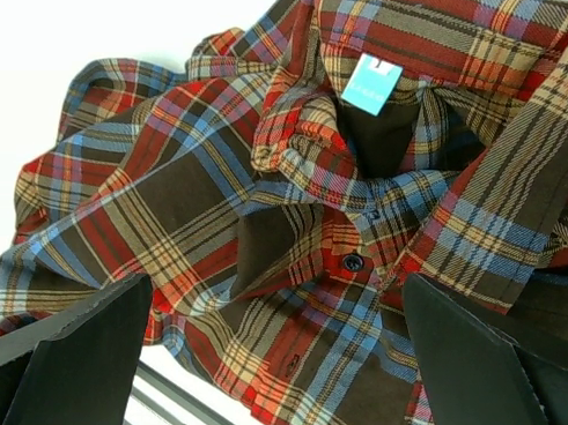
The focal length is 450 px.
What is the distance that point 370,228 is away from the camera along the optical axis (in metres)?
0.227

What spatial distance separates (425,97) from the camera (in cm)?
22.5

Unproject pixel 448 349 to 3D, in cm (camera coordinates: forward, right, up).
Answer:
(11.1, 4.1, -3.4)

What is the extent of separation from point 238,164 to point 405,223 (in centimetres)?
11.4

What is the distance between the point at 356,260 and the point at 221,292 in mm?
84

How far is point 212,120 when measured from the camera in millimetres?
303

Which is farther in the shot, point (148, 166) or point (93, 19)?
point (93, 19)

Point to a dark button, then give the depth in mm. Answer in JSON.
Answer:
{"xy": [351, 262], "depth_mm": 275}

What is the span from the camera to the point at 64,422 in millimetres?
91

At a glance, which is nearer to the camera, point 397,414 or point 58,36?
point 397,414

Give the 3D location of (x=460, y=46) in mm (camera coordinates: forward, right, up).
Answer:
(195, 76, 71)

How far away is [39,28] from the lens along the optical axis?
1.463ft

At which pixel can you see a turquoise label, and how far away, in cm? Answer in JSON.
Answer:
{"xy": [371, 86], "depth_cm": 21.4}

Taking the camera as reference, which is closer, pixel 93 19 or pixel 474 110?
pixel 474 110

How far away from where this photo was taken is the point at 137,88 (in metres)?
0.352

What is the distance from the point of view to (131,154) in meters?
0.317

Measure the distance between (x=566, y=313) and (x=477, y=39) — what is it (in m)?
0.125

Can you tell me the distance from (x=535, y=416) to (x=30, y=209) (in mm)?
372

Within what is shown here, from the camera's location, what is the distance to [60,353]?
9.0 centimetres
